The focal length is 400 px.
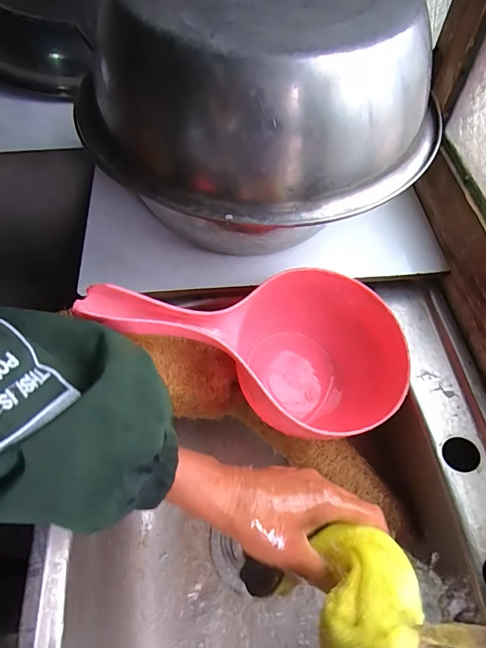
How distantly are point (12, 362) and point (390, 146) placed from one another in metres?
0.313

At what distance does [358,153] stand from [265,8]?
12.7cm

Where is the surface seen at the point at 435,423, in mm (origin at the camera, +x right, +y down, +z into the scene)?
(184, 95, 376)

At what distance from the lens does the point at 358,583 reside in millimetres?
235

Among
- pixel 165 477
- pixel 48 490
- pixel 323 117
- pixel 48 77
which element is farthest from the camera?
pixel 48 77

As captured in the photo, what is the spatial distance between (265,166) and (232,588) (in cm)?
41.4

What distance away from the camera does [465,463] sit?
0.354m

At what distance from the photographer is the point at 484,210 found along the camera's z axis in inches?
15.58

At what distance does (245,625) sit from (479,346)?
0.370 meters

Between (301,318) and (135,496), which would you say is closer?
(135,496)

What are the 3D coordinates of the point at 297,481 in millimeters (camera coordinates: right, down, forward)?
(40, 117, 294)

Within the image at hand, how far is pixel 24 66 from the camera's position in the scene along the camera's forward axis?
0.663 metres

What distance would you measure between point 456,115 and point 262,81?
0.891 feet

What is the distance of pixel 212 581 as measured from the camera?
1.383 ft

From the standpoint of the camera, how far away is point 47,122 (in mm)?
613

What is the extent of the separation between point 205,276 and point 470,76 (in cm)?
33.5

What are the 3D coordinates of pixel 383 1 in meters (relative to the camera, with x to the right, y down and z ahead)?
(0.105, -0.239, 0.307)

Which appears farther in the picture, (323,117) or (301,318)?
(301,318)

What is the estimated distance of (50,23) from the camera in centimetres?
61.6

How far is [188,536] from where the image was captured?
1.462 feet

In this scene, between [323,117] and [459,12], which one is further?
[459,12]

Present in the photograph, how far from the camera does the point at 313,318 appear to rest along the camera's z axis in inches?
17.76

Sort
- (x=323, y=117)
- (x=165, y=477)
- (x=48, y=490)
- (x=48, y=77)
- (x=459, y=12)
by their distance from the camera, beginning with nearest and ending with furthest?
(x=48, y=490) < (x=165, y=477) < (x=323, y=117) < (x=459, y=12) < (x=48, y=77)
